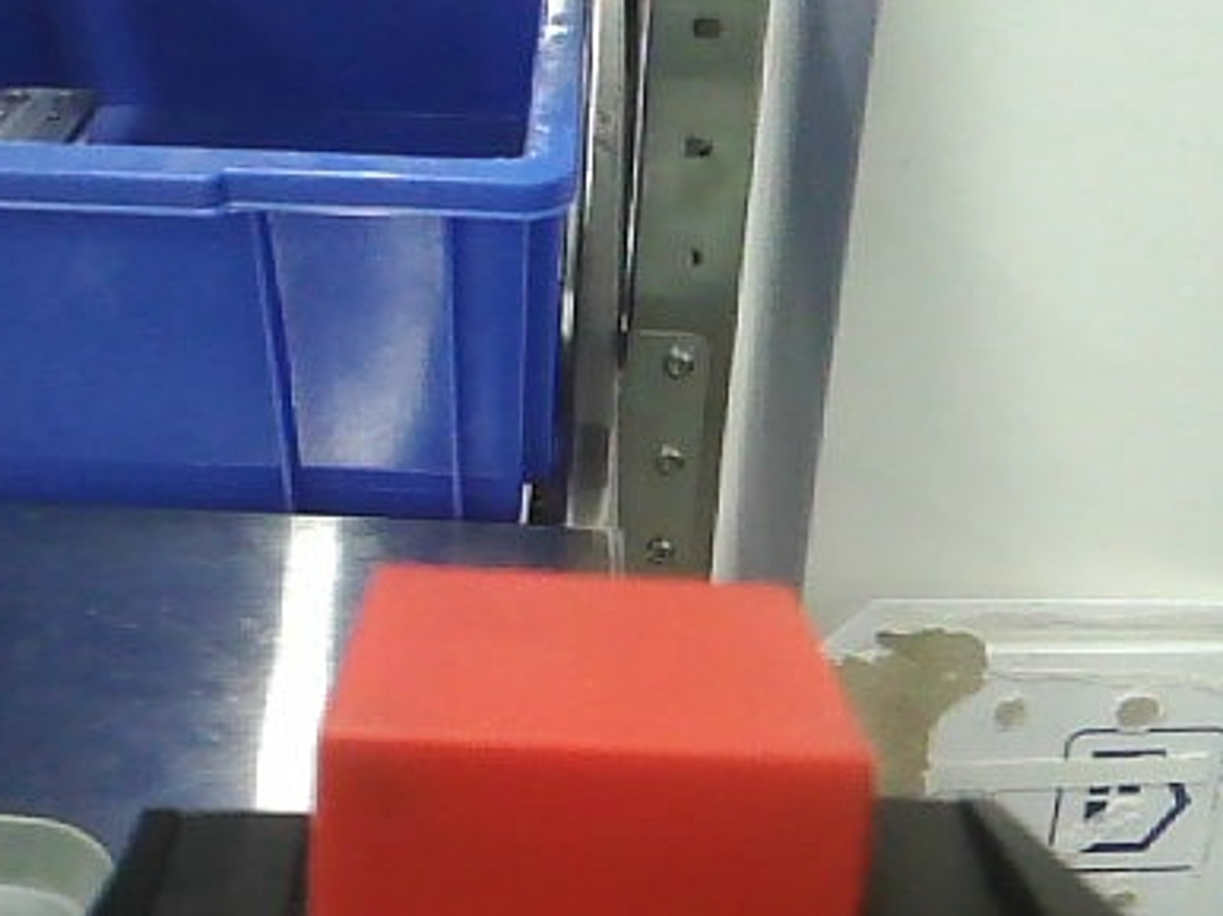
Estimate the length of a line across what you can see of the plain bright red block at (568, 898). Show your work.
Actual size ≈ 3.2 cm
Endpoints: (313, 884), (857, 914)
Apparent size = √((857 − 313)² + (914 − 884)²) = 545 px
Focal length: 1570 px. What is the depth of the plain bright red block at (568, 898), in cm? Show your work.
Depth = focal length × actual size ÷ apparent size = 1570 × 3.2 ÷ 545 = 9.2 cm
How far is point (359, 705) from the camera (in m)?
0.091
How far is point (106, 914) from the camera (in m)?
0.099
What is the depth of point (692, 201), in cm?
64.3
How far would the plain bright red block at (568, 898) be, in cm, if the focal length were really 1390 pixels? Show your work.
Depth = focal length × actual size ÷ apparent size = 1390 × 3.2 ÷ 545 = 8.2 cm
